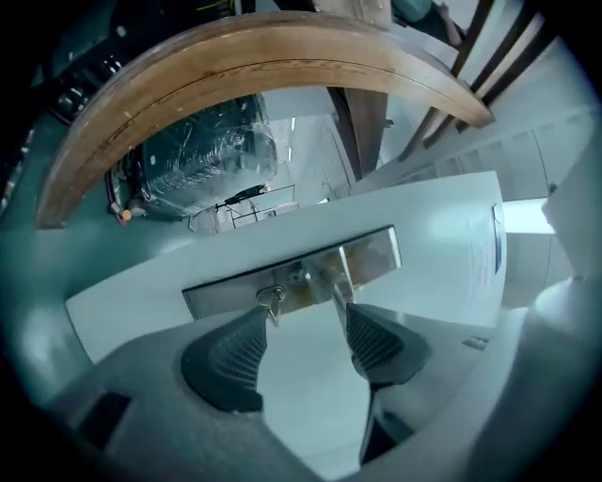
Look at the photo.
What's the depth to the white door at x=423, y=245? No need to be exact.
approximately 21cm

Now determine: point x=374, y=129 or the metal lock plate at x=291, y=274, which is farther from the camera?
point x=374, y=129

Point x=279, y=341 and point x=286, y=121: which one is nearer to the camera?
point x=279, y=341

